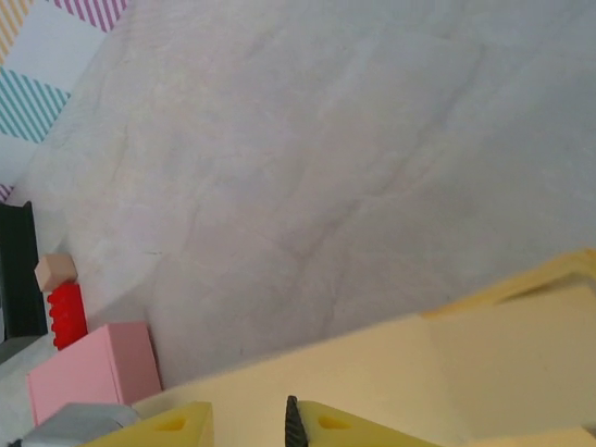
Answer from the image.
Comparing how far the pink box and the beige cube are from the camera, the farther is the beige cube.
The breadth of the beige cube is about 4.1 centimetres.
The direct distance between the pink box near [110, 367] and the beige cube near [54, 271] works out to 16.3 centimetres.
